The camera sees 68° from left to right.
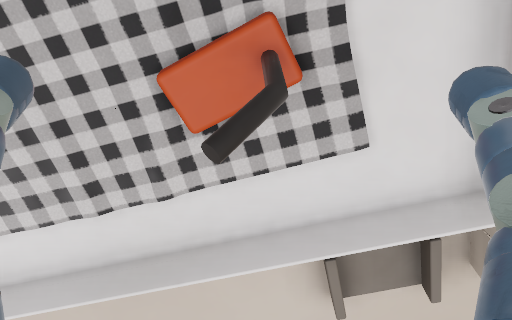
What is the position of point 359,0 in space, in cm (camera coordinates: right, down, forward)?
(6.9, -10.6, 25.0)

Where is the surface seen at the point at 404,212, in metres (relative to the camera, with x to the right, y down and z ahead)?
(0.126, 0.045, 0.321)

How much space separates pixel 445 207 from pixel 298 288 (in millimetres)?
164

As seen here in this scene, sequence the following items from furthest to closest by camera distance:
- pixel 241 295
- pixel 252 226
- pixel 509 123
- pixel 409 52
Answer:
pixel 241 295 → pixel 252 226 → pixel 409 52 → pixel 509 123

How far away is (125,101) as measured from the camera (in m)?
0.28

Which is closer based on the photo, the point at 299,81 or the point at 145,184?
the point at 299,81

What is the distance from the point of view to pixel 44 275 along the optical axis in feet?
1.19

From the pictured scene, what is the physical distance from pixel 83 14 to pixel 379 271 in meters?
0.33

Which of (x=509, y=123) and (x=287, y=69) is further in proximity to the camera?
(x=287, y=69)

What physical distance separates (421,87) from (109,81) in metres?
0.23

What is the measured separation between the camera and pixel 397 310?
1.334ft

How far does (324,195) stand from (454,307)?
0.710 feet

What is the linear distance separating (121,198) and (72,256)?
9.1cm

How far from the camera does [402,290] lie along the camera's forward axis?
392 millimetres

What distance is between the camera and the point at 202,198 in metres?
0.33

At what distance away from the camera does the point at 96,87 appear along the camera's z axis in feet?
0.89

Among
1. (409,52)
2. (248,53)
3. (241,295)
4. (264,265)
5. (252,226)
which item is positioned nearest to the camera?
(248,53)

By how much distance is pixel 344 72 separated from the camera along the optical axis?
0.871ft

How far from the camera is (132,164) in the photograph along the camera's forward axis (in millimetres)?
302

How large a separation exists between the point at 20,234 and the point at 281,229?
23.6 centimetres

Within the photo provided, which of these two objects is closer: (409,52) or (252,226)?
(409,52)

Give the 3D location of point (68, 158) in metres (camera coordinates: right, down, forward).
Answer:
(-0.148, -0.001, 0.298)

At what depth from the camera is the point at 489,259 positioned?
6.7 cm
